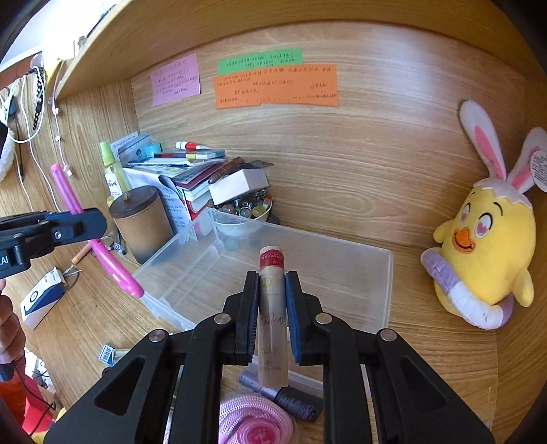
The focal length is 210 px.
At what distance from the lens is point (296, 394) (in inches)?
5.59

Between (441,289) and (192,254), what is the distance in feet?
1.067

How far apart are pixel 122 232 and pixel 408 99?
461 millimetres

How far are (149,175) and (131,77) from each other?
0.320m

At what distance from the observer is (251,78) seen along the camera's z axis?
0.270m

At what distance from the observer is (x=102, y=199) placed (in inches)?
14.96

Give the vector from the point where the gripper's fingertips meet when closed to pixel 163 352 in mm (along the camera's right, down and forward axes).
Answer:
(-37, 7, -72)

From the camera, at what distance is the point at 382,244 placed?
0.324m

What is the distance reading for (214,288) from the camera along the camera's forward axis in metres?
0.282

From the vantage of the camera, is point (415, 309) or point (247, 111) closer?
point (415, 309)

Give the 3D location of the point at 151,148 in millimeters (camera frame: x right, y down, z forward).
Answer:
(-268, -178, 402)

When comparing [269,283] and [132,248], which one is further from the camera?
[132,248]

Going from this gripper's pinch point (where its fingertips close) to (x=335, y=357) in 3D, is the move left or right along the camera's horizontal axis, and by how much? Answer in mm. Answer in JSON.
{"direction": "right", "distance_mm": 20}

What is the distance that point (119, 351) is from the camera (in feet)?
0.613

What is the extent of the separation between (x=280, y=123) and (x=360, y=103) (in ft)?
0.414

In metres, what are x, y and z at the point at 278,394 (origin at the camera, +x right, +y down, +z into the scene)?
(0.008, 0.149, 0.144)

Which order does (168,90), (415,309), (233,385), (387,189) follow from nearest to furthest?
(233,385), (415,309), (387,189), (168,90)

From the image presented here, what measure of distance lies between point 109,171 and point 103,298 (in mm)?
220

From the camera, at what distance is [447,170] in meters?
0.217

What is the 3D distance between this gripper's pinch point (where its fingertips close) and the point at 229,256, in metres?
0.211

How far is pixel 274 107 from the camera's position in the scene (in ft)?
0.943

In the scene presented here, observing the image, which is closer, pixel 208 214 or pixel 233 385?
pixel 233 385

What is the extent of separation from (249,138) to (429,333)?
39.9 centimetres

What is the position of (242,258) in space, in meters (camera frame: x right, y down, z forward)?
(-0.041, 0.049, 0.324)

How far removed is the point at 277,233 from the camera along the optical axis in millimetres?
266

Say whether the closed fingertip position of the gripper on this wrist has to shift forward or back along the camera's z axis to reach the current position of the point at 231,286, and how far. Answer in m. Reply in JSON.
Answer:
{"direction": "forward", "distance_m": 0.153}

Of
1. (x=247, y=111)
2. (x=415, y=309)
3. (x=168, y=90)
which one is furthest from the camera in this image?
(x=168, y=90)
